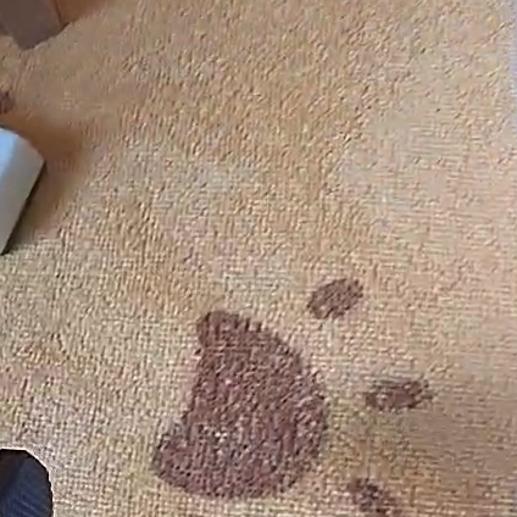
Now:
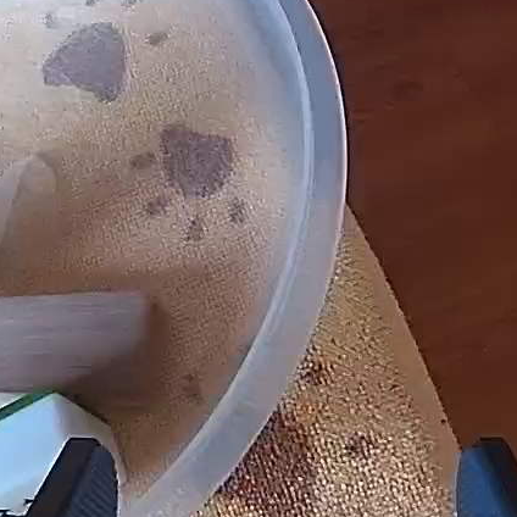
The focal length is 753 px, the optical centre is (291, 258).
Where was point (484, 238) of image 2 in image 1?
out of view
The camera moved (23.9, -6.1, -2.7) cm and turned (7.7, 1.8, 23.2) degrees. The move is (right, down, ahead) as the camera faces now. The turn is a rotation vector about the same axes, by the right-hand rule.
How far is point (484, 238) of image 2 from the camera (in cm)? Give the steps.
Match in image 1: out of view, so can't triangulate
Depth by eye ≈ 92.9 cm
